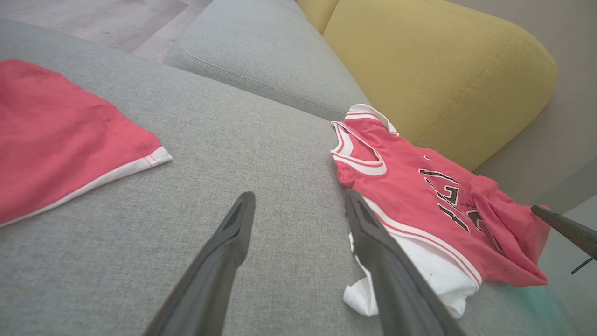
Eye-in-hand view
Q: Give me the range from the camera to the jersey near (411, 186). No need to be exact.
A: 29 cm
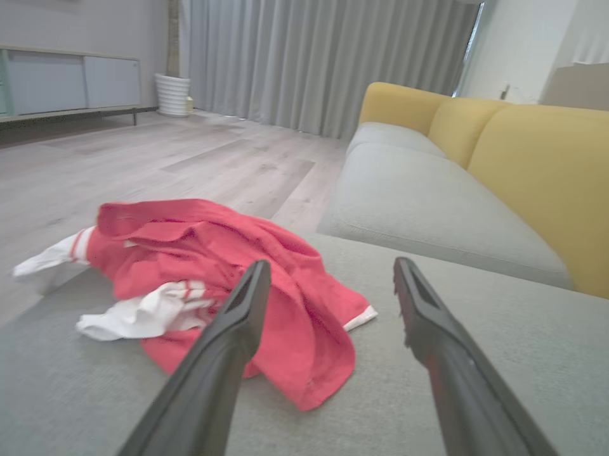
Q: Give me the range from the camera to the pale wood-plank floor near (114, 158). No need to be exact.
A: 184 cm
